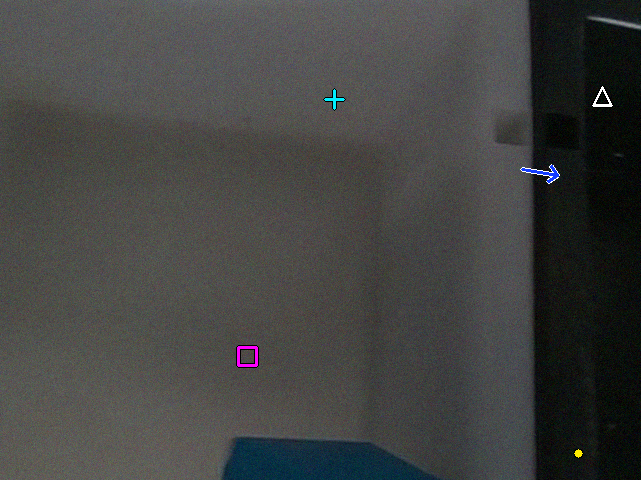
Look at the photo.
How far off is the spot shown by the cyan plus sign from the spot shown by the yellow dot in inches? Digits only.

4.0

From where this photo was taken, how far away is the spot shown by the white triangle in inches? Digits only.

6.5

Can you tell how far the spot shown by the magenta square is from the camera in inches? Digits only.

7.4

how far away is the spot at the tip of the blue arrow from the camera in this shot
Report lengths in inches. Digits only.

5.0

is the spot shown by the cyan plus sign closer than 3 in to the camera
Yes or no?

No

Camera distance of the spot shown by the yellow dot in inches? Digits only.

4.6

